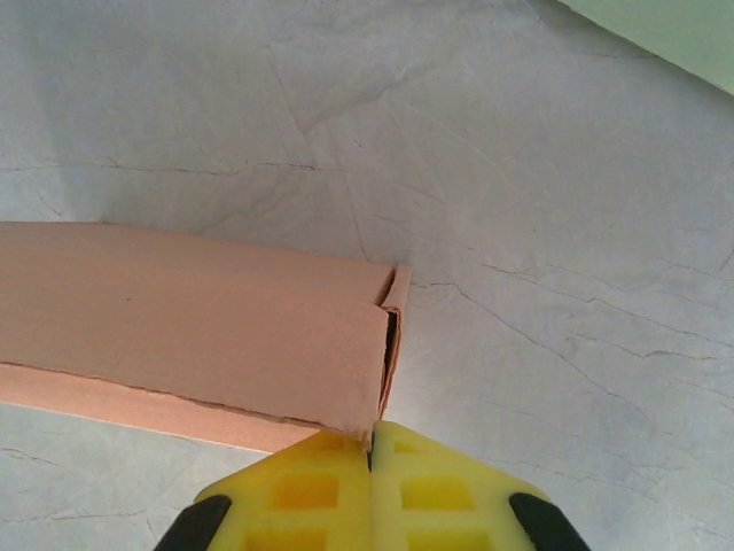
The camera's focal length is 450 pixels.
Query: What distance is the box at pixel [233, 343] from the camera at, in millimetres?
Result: 104 mm
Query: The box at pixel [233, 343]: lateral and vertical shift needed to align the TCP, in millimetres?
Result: 31 mm left, 13 mm up
